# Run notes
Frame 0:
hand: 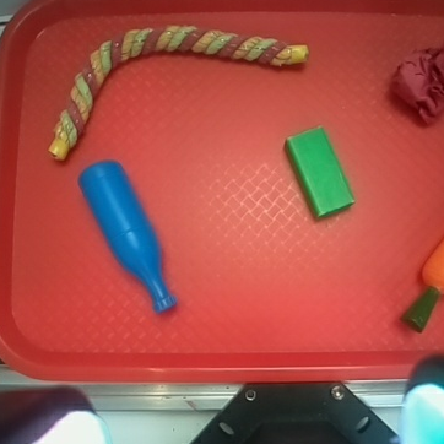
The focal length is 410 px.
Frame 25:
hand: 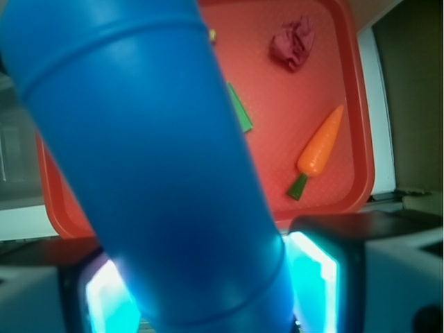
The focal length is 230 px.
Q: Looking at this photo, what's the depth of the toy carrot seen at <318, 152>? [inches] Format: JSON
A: {"estimate_in": 10.5}
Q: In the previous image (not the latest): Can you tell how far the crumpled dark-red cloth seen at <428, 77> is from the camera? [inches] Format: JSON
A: {"estimate_in": 11.0}
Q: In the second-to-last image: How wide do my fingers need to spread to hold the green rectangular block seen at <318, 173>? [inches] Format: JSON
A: {"estimate_in": 1.2}
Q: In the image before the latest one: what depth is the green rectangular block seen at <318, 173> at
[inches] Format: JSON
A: {"estimate_in": 11.2}
